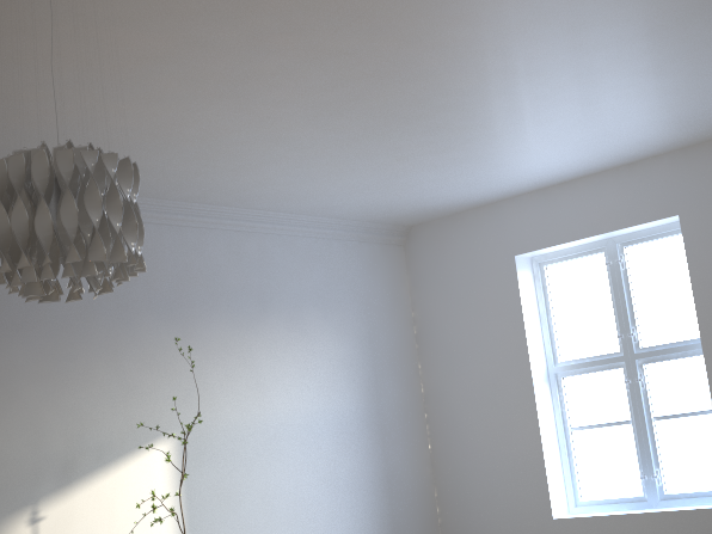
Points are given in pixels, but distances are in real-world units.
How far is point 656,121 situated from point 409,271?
2.54 metres

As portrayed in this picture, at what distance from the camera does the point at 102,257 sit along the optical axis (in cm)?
236

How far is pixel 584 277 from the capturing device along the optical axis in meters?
6.90

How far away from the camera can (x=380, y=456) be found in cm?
703

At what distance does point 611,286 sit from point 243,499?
265 cm

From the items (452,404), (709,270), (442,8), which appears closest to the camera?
(442,8)

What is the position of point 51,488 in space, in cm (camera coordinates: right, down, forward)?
(-146, 106, 529)

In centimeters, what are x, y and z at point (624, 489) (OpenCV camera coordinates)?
(170, 141, 665)

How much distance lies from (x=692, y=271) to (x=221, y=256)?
2.79 meters

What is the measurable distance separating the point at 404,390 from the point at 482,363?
0.59 meters

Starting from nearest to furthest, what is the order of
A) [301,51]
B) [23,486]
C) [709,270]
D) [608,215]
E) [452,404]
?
[301,51] → [23,486] → [709,270] → [608,215] → [452,404]

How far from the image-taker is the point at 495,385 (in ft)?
23.1

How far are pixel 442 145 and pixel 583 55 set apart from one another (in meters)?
1.28

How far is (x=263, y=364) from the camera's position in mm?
6438

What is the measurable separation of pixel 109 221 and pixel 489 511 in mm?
5096

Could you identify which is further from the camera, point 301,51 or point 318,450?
point 318,450

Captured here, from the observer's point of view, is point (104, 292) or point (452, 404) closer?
point (104, 292)

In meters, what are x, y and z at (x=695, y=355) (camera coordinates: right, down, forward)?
(2.07, 0.54, 6.33)

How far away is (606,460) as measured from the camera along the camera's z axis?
22.1 ft

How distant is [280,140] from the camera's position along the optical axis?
5.12 meters

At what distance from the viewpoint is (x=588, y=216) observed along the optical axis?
6.62 meters

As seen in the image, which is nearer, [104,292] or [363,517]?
[104,292]

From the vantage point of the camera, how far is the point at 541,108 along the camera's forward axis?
506 centimetres
